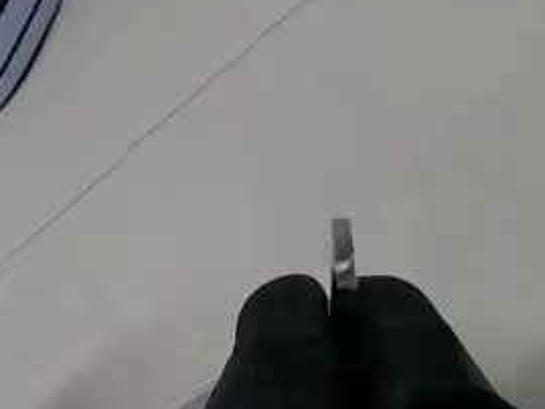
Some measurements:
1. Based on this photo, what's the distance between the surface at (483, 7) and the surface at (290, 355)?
About 6.6 inches.
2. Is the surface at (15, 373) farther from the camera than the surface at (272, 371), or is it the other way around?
The surface at (15, 373).
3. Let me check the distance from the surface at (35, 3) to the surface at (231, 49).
About 8.1 inches.
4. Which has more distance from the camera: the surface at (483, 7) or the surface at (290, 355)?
The surface at (483, 7).
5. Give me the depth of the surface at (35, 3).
About 18.1 inches.
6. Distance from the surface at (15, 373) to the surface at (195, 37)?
About 6.0 inches.
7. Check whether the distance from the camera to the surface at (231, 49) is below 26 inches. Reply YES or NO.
YES.
